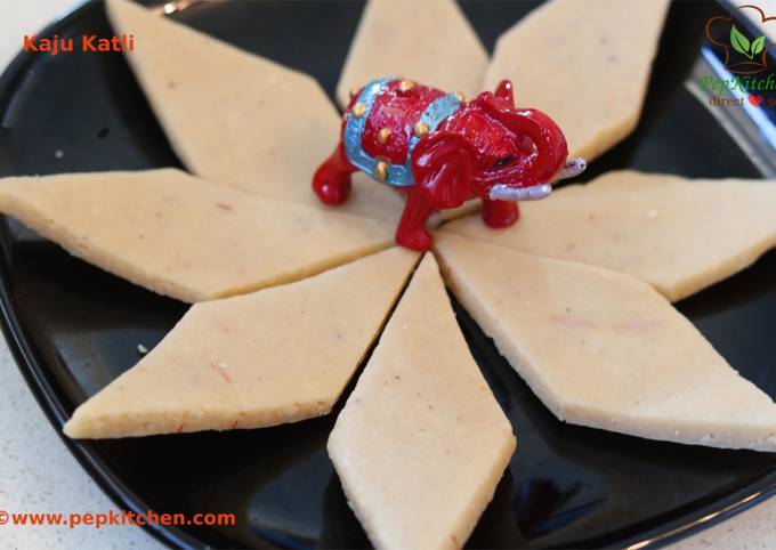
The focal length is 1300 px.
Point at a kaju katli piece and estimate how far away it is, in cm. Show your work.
Position in the image: (252, 356)
Edges: (67, 435), (417, 260)
Size in the image = √((417 - 67)² + (435 - 260)²) = 391 px
Real size ≈ 6.0 cm
Depth = focal length · real size / size in the image = 1300 · 6.0 / 391 = 19.9 cm
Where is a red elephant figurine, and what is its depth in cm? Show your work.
Position in the image: (445, 153)
Edges: (338, 146), (584, 162)
Size in the image = √((584 - 338)² + (162 - 146)²) = 247 px
Real size ≈ 3.9 cm
Depth = focal length · real size / size in the image = 1300 · 3.9 / 247 = 20.5 cm
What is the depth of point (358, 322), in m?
0.210
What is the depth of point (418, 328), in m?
0.210
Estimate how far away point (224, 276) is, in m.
0.213
